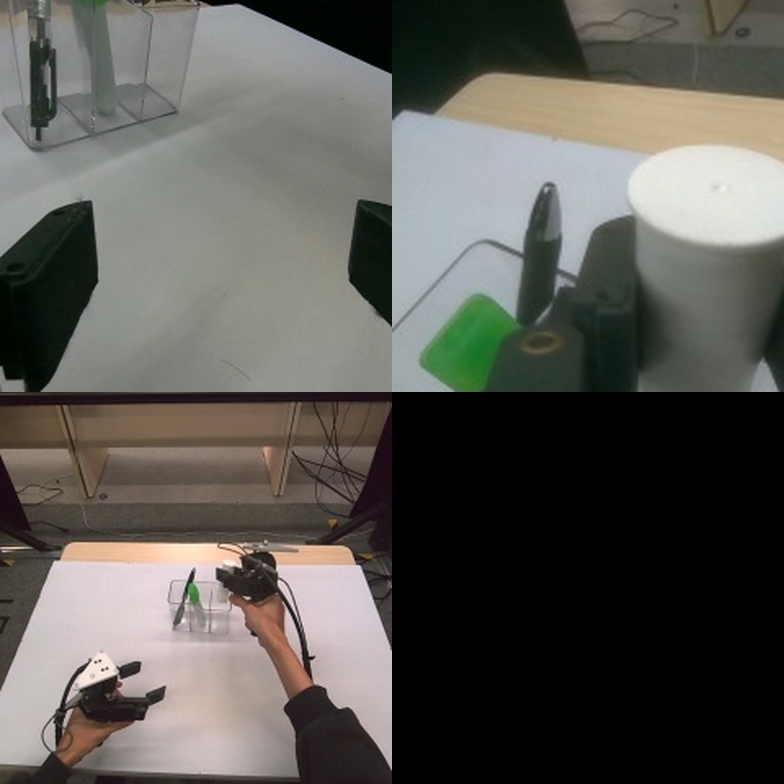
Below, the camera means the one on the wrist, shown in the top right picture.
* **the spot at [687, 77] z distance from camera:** 167.4 centimetres
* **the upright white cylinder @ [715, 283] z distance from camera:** 7.5 centimetres
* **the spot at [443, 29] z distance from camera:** 116.6 centimetres
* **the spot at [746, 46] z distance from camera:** 168.3 centimetres
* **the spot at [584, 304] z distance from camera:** 7.5 centimetres
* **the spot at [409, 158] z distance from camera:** 45.9 centimetres
